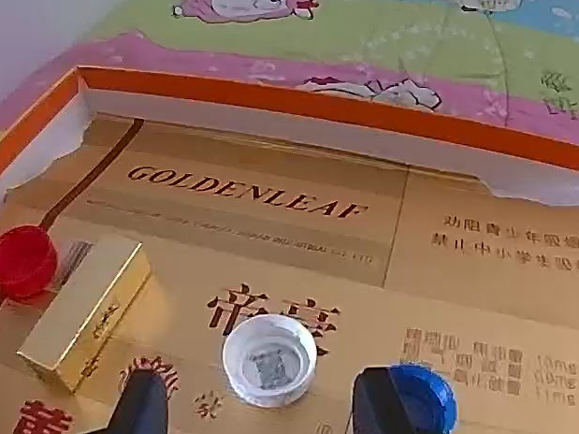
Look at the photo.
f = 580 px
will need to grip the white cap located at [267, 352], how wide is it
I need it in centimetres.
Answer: 3.1 cm
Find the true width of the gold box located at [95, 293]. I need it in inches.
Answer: 1.0 in
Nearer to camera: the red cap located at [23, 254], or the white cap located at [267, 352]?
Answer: the white cap
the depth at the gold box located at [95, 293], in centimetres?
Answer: 20.0 cm
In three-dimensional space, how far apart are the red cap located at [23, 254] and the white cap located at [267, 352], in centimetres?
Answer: 11.0 cm
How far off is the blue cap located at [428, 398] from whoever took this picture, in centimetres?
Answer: 17.4 cm
